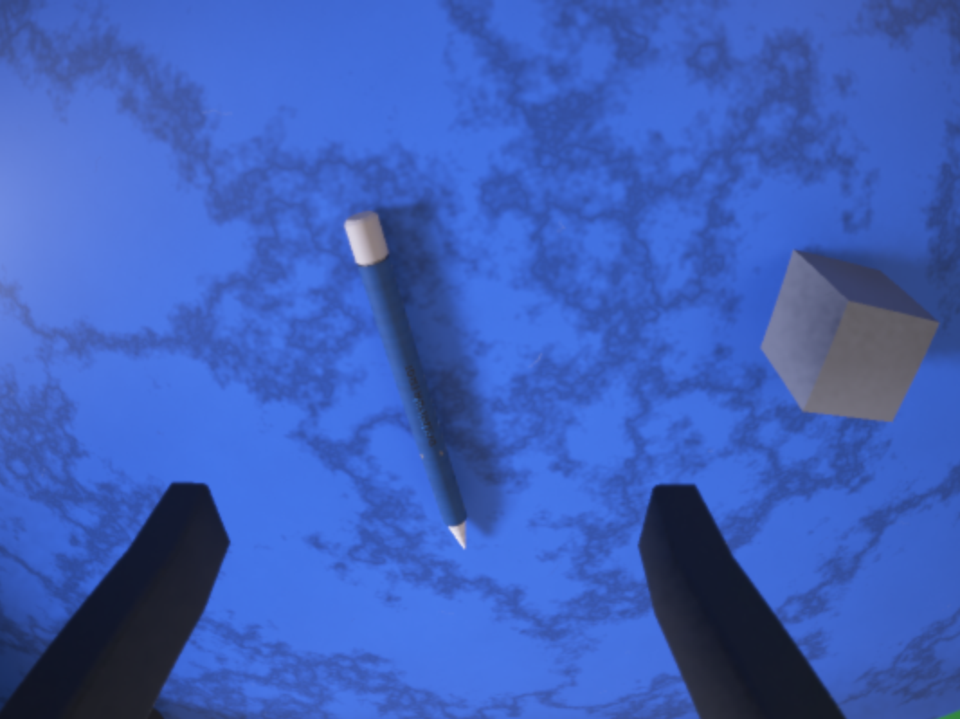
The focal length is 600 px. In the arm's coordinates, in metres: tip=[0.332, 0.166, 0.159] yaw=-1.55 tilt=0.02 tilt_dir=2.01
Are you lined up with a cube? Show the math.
Cube: pixel (845, 337)
Where the gripper would land: (451, 309)
Offset right in the image ≈ 0.104 m
Offset up in the image ≈ 0.014 m (as if seen from straight overhead; perspective puts the point's pixel below the landing spot)
Image right, in the arm's axes = (cos(yaw), sin(yaw)) = (cos(-1.55), sin(-1.55)) = (0.021, -1.000)
Image up, in the arm's axes = (-sin(yaw), cos(yaw)) = (1.000, 0.021)
Move = offset right × image right + offset up × image up = 0.104 × (0.021, -1.000) + 0.014 × (1.000, 0.021) = (0.016, -0.104) m
New position = tip + move = (0.332, 0.166) + (0.016, -0.104) = (0.348, 0.062) m
Length of the move = √(0.016² + (-0.104)²) = 0.105 m
Lined up (within 0.02 m)? 0.105 ≥ 0.02, so no
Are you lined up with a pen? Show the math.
Pen: pixel (406, 364)
Where the gripper would land: (451, 309)
Offset right in the image ≈ -0.013 m
Offset up in the image ≈ -0.014 m
Image right, in the arm's axes = (cos(yaw), sin(yaw)) = (cos(-1.55), sin(-1.55)) = (0.021, -1.000)
Image up, in the arm's axes = (-sin(yaw), cos(yaw)) = (1.000, 0.021)
Move = offset right × image right + offset up × image up = -0.013 × (0.021, -1.000) + (-0.014) × (1.000, 0.021) = (-0.014, 0.013) m
New position = tip + move = (0.332, 0.166) + (-0.014, 0.013) = (0.318, 0.179) m
Length of the move = √((-0.014)² + 0.013²) = 0.019 m
Lined up (within 0.02 m)? 0.019 < 0.02, so yes
